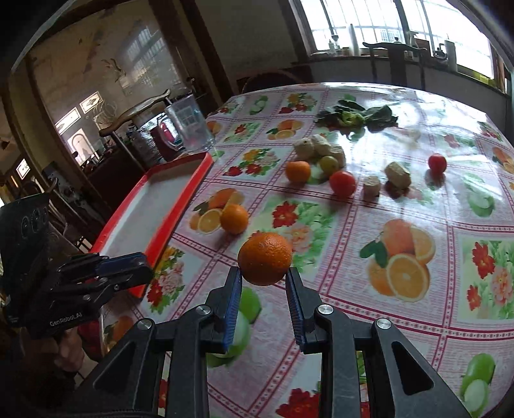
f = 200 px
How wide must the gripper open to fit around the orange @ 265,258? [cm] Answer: Around 3.2 cm across.
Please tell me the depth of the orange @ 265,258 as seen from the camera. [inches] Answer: 4.4 in or so.
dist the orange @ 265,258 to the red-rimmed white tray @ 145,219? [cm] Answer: 32.0 cm or so.
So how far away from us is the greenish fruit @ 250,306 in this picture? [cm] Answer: It's about 17.2 cm away.
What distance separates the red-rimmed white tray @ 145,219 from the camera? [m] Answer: It's about 0.336 m away.
